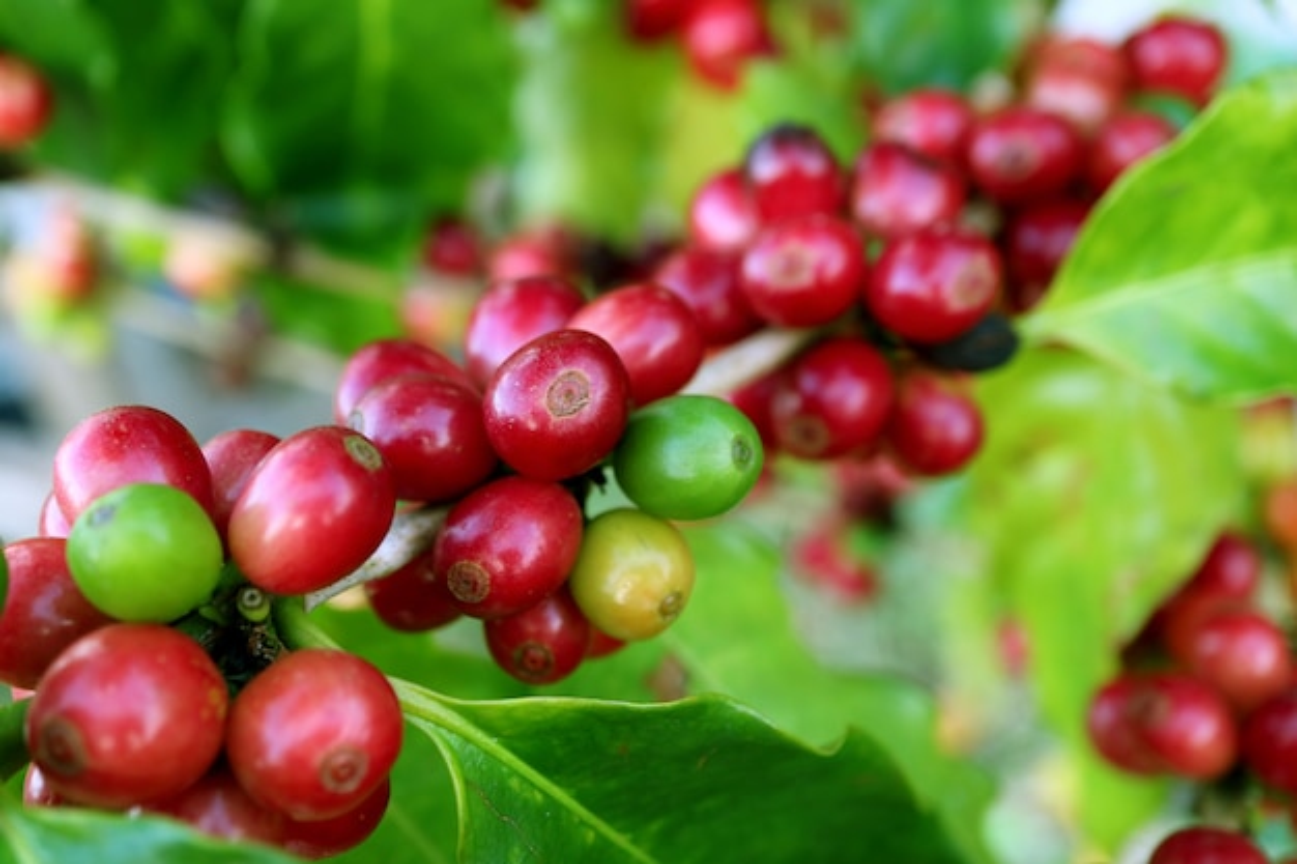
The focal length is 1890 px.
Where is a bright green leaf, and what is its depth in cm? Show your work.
Location: (1094, 525)
Edges: (1086, 823), (1099, 363)
Size in the image = √((1099 − 1086)² + (823 − 363)²) = 460 px
True size ≈ 6.8 cm
Distance from the camera = focal length × true size / size in the image = 1890 × 6.8 / 460 = 27.9 cm
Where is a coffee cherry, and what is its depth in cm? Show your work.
Location: (127, 715)
Edges: (34, 761), (218, 670)
Size in the image = √((218 − 34)² + (761 − 670)²) = 205 px
True size ≈ 1.5 cm
Distance from the camera = focal length × true size / size in the image = 1890 × 1.5 / 205 = 13.8 cm
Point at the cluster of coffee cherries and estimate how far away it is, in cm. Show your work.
Location: (550, 469)
Edges: (496, 659), (608, 291)
Size in the image = √((608 − 496)² + (659 − 291)²) = 385 px
True size ≈ 3.3 cm
Distance from the camera = focal length × true size / size in the image = 1890 × 3.3 / 385 = 16.2 cm
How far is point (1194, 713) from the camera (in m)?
0.213
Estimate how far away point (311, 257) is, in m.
0.316
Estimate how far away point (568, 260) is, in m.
0.324
